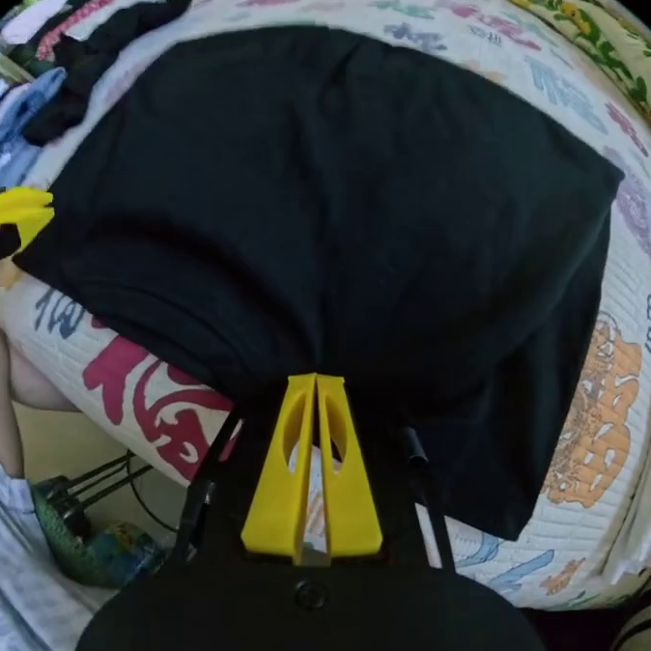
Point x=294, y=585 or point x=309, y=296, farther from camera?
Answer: Point x=309, y=296
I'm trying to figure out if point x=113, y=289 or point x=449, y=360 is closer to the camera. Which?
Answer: Point x=449, y=360
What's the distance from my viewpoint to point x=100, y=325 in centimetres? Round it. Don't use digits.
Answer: Nineteen centimetres
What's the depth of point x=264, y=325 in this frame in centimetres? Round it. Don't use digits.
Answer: Seventeen centimetres
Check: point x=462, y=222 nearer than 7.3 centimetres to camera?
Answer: No
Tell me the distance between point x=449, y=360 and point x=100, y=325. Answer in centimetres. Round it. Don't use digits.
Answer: Twenty-seven centimetres
